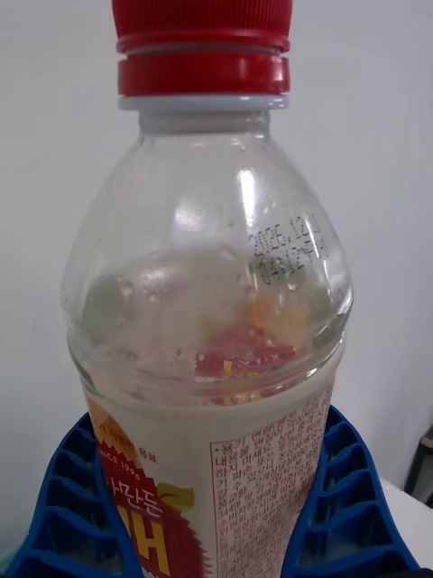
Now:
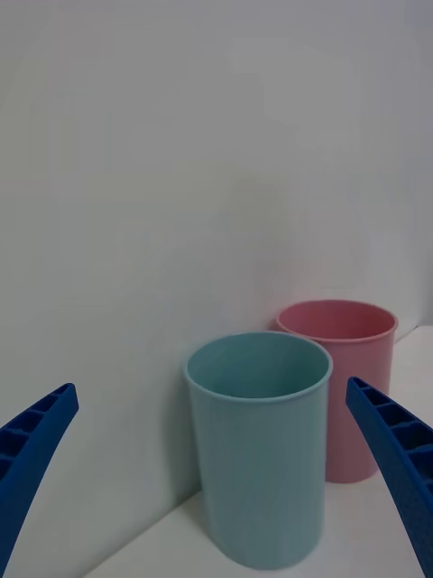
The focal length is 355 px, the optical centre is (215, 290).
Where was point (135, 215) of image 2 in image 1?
out of view
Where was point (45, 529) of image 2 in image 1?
out of view
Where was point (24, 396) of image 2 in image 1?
out of view
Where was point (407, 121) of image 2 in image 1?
[401, 248]
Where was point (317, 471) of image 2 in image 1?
out of view
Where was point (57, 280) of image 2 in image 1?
out of view
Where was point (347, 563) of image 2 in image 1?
out of view
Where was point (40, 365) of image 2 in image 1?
out of view
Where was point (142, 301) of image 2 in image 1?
out of view
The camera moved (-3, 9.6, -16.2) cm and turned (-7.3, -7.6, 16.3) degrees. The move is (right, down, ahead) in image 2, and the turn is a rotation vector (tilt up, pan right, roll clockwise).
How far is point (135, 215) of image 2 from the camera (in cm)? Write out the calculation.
Match in image 1: out of view, so can't triangulate
Depth by eye ≈ 37.8 cm
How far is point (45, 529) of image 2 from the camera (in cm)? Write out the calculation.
Match in image 1: out of view, so can't triangulate
Depth by eye ≈ 36.9 cm
